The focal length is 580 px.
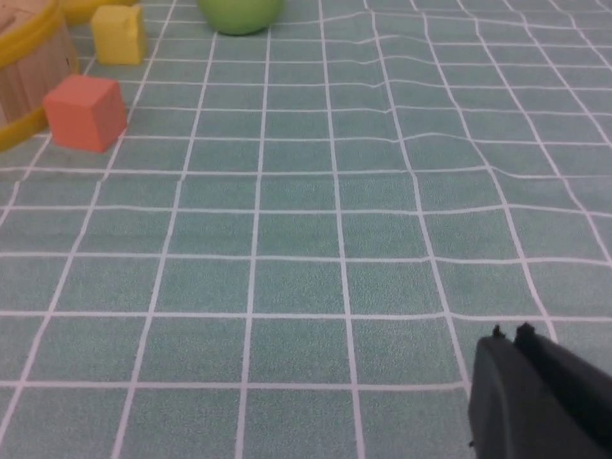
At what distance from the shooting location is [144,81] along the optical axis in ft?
1.496

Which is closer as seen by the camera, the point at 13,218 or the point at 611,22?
the point at 13,218

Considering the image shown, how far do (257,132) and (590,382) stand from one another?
0.323 metres

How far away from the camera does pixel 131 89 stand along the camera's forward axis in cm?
44.7

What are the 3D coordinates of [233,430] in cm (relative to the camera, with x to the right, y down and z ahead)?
(-2.9, 8.1, 23.1)

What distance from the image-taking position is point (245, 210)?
0.332 metres

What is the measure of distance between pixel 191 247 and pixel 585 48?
0.394 meters

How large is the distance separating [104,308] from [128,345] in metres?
0.028

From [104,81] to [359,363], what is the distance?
259 mm

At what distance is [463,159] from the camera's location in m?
0.377

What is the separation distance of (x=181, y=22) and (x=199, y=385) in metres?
0.400

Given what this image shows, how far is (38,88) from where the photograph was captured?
1.279 ft

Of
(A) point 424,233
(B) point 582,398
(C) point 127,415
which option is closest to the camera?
(B) point 582,398

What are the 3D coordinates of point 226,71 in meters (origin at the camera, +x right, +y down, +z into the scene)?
(-0.064, -0.126, 0.463)

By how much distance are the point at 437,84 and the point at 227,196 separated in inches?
8.30

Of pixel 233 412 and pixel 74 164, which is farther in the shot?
pixel 74 164

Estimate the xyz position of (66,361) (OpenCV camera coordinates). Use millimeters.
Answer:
(-108, 60, 257)

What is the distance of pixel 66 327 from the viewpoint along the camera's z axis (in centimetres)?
27.1

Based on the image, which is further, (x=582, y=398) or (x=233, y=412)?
(x=233, y=412)

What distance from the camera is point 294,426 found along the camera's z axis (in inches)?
9.16

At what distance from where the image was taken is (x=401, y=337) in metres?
0.266

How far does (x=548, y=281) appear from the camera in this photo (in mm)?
296

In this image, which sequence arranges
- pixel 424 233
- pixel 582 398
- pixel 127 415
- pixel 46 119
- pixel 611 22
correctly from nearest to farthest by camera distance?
pixel 582 398 → pixel 127 415 → pixel 424 233 → pixel 46 119 → pixel 611 22
